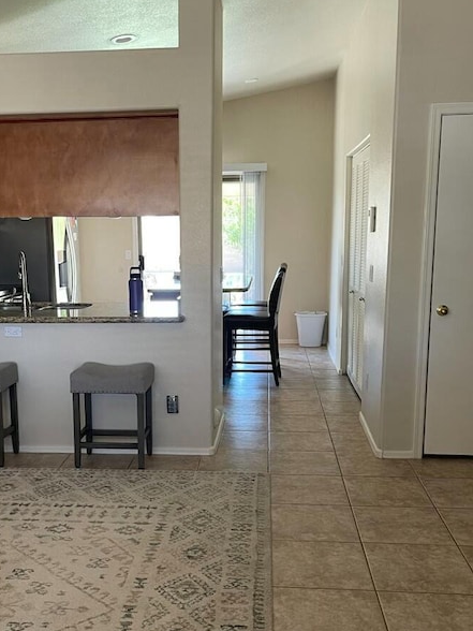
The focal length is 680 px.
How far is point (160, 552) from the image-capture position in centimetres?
296

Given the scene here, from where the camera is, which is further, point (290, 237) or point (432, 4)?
point (290, 237)

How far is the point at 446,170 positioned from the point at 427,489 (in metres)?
1.79

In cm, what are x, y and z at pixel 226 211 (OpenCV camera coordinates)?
(-12, -120, 804)

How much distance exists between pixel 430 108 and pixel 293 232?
4077 millimetres

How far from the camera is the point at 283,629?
2.41 meters

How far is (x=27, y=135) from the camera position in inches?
163

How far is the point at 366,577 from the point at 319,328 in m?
5.20

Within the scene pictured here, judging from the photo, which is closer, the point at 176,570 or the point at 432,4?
the point at 176,570

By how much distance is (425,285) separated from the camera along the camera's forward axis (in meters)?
4.08

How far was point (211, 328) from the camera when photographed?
166 inches

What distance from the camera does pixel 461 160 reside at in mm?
3973

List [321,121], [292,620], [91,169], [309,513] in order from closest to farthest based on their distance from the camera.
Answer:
[292,620] < [309,513] < [91,169] < [321,121]

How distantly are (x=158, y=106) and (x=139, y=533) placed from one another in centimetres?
238

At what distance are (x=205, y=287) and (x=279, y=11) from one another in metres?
2.16

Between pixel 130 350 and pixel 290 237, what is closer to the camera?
pixel 130 350

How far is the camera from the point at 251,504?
11.5 ft

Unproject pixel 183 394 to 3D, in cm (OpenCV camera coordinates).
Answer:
(-33, 49, 424)

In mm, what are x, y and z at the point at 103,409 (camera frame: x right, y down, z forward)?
(-843, 595, 4270)

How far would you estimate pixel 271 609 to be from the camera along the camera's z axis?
99.9 inches

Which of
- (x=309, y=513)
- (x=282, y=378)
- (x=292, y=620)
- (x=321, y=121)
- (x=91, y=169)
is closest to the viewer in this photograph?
(x=292, y=620)

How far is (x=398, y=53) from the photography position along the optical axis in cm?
393

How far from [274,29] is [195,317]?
99.4 inches
